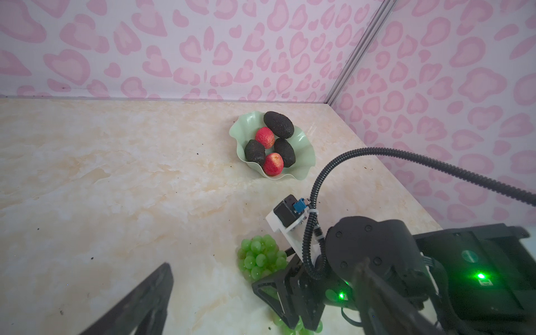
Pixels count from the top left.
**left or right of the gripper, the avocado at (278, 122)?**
Right, I think.

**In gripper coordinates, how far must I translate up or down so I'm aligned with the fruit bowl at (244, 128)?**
Go 0.047 meters down.

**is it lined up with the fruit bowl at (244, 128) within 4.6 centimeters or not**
No

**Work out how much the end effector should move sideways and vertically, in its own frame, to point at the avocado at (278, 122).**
Move the gripper 0.050 meters right and 0.040 meters down.

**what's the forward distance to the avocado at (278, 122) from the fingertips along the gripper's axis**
0.442 meters ahead.

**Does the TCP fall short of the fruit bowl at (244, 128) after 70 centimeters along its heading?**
No

